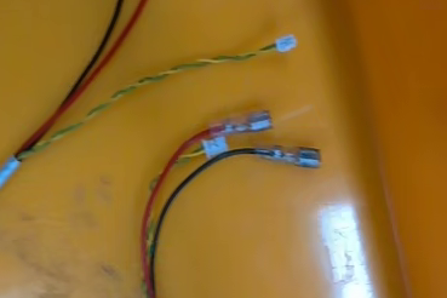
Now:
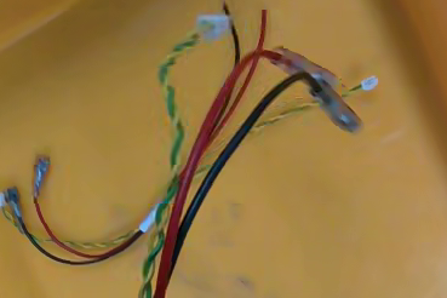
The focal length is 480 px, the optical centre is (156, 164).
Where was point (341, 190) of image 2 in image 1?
[233, 171]
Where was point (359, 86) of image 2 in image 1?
[272, 46]
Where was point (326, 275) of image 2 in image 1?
[205, 268]
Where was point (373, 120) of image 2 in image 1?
[282, 90]
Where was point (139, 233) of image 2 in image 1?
out of view
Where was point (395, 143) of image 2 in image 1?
[303, 121]
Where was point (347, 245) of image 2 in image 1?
[232, 235]
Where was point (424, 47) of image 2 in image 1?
[353, 7]
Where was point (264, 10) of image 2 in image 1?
out of view
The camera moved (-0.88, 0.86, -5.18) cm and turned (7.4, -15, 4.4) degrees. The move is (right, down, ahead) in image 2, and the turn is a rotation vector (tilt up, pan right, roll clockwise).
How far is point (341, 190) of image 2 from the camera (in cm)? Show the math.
Same point in image 1: (233, 171)
Lens distortion: small
Corrected for the turn = (233, 171) rotated by (-7.4, 15, -4.4) degrees = (375, 225)
Disparity in y = 225 - 190 = 35 px
Pixels from centre = 225 - 164 = 61 px
Depth = (focal length * move down - pixels from centre * move ahead) / disparity = (480 * 0.86 - 61 * (-5.18)) / 35 = (412.8 - (-315.98)) / 35 = 728.78 / 35 = 20.8 cm
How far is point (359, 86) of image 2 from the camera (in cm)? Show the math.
Same point in image 1: (272, 46)
Lens distortion: small
Corrected for the turn = (272, 46) rotated by (-7.4, 15, -4.4) degrees = (404, 88)
Disparity in x = 404 - 359 = 45 px
Pixels from centre = 404 - 156 = 248 px
Depth = (focal length * move right - pixels from centre * move ahead) / disparity = (480 * (-0.88) - 248 * (-5.18)) / 45 = (-422.4 - (-1284.64)) / 45 = 862.24 / 45 = 19.2 cm
